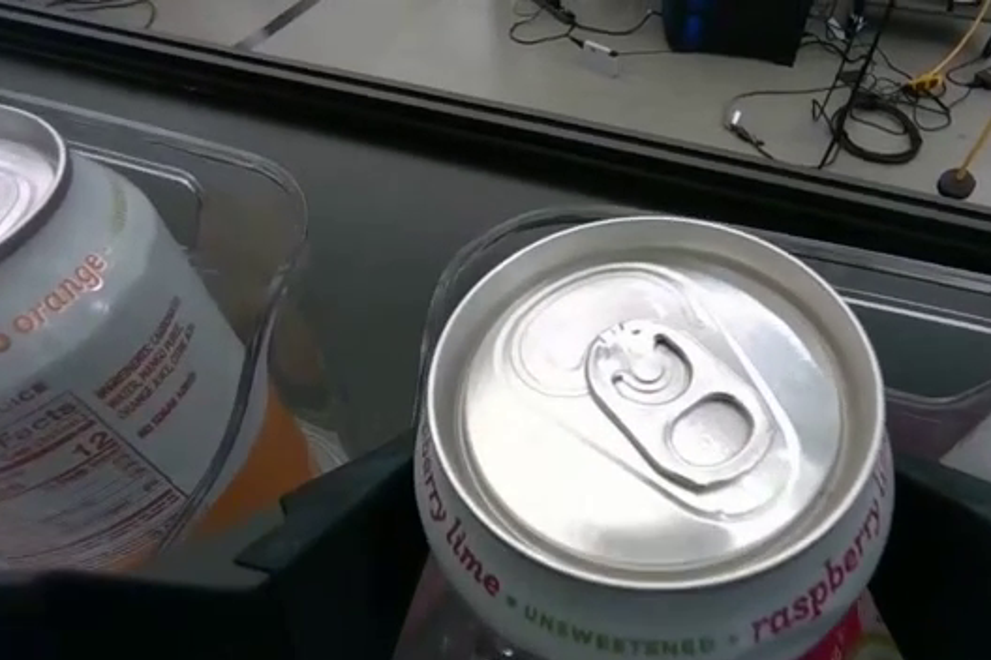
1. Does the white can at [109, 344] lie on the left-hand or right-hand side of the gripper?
left
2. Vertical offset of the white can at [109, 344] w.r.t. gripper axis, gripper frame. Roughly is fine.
2 cm up
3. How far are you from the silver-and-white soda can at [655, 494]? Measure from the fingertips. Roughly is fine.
roughly 4 cm
